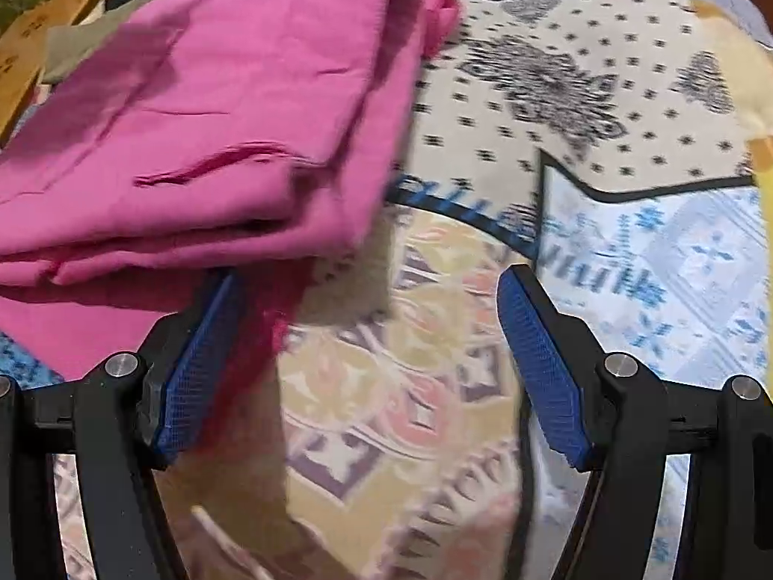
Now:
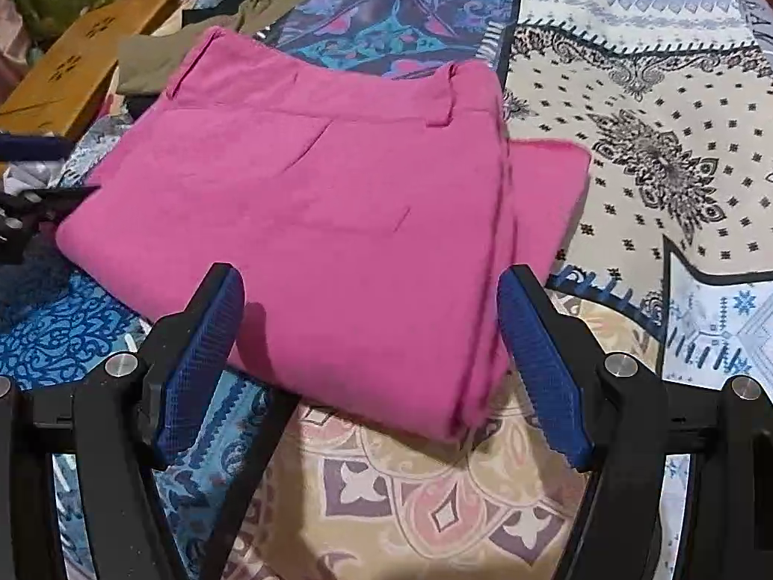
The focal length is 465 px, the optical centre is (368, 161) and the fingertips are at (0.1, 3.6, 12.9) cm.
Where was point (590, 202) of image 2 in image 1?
[444, 115]
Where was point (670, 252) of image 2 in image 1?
[549, 166]
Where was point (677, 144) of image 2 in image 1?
[571, 65]
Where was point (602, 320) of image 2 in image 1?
[441, 230]
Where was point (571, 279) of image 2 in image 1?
[405, 188]
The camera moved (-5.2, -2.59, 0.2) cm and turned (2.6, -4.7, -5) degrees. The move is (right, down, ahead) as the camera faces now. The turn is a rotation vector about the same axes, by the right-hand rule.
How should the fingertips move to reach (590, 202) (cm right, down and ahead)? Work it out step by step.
Match in image 1: (444, 115)
Lens distortion: too large to triangulate
Depth by eye ≈ 19.4 cm
Right of the camera ≈ 10.2 cm
Down from the camera ≈ 1.9 cm
From the fingertips = (right, down, depth) - fingertips = (10.2, 1.9, 19.4) - (0.1, 3.6, 12.9) = (10.1, -1.7, 6.5) cm
Between the fingers? no
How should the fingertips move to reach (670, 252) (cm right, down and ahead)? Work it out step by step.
Match in image 1: (549, 166)
Lens distortion: too large to triangulate
Depth by eye ≈ 18.9 cm
Right of the camera ≈ 14.9 cm
Down from the camera ≈ 4.5 cm
From the fingertips = (right, down, depth) - fingertips = (14.9, 4.5, 18.9) - (0.1, 3.6, 12.9) = (14.8, 0.9, 6.0) cm
Between the fingers? no
